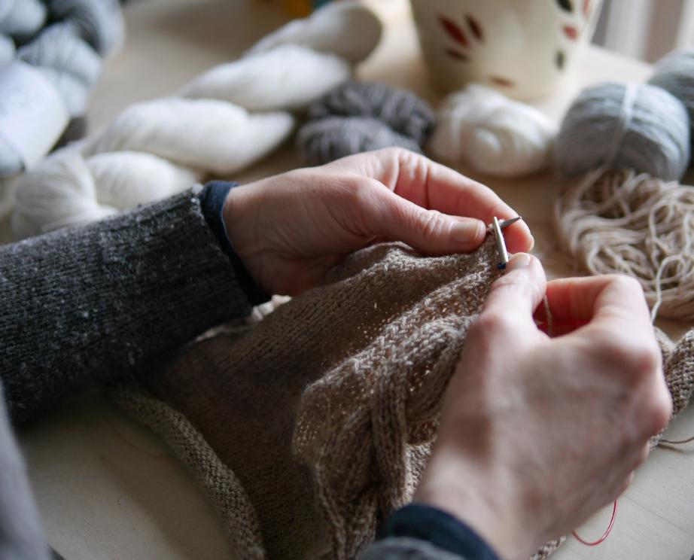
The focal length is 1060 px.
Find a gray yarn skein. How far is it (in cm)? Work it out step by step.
Position in the image: (624, 132)
Endpoints: (559, 132), (689, 131)
Size in the image = √((689 - 559)² + (132 - 131)²) = 130 px
True size ≈ 9.2 cm
Distance = focal length × true size / size in the image = 1060 × 9.2 / 130 = 75.0 cm
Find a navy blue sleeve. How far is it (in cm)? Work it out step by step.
Position in the image: (220, 230)
Endpoints: (208, 184), (256, 304)
Size in the image = √((256 - 208)² + (304 - 184)²) = 129 px
True size ≈ 8.3 cm
Distance = focal length × true size / size in the image = 1060 × 8.3 / 129 = 68.2 cm
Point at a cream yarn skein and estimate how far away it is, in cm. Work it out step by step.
Position in the image: (492, 133)
Endpoints: (438, 120), (549, 147)
Size in the image = √((549 - 438)² + (147 - 120)²) = 114 px
True size ≈ 8.7 cm
Distance = focal length × true size / size in the image = 1060 × 8.7 / 114 = 80.9 cm
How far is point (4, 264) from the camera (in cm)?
65.5
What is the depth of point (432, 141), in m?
0.826
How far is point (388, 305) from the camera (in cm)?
62.1
